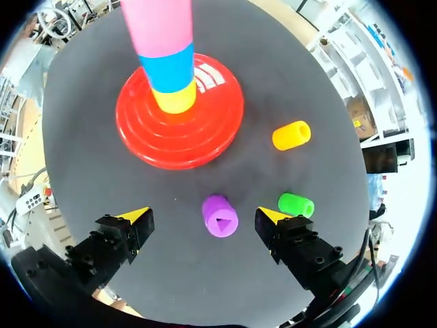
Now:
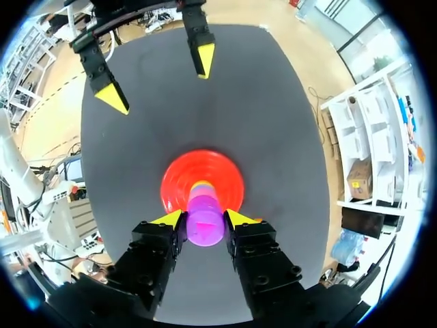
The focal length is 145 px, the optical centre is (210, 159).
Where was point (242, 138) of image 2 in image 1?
[211, 41]
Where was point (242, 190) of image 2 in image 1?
[233, 80]
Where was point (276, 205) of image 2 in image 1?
[292, 107]
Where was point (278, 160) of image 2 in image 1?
[266, 56]
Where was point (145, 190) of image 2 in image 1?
[100, 133]
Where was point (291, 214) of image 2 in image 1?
[316, 121]
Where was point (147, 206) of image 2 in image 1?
[104, 155]
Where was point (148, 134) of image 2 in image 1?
[102, 72]
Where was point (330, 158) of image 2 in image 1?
hidden
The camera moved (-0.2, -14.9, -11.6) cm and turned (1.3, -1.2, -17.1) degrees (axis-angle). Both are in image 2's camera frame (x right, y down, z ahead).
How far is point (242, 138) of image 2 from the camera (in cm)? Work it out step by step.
Same point in image 1: (211, 41)
Lens distortion: too large to triangulate
Depth by eye ≈ 31.5 cm
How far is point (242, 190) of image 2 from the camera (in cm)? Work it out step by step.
Same point in image 1: (233, 80)
Lens distortion: too large to triangulate
Depth by eye ≈ 28.7 cm
